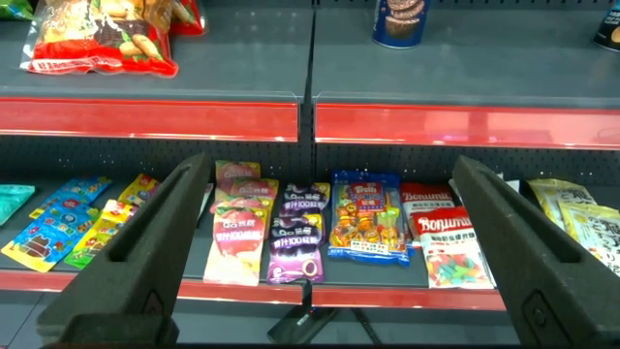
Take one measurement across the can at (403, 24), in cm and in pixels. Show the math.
Physical size ≈ 6.2 cm
Endpoints: (374, 24), (424, 24)
Apparent size = 424 − 374 = 50 px
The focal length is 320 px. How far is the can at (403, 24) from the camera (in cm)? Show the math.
Depth = focal length × physical size / apparent size = 320 × 6.2 / 50 = 39.7 cm
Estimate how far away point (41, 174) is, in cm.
80.3
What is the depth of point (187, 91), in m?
0.333
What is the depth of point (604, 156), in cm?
74.5
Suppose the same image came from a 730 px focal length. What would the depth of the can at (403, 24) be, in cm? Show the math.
Depth = focal length × physical size / apparent size = 730 × 6.2 / 50 = 90.5 cm
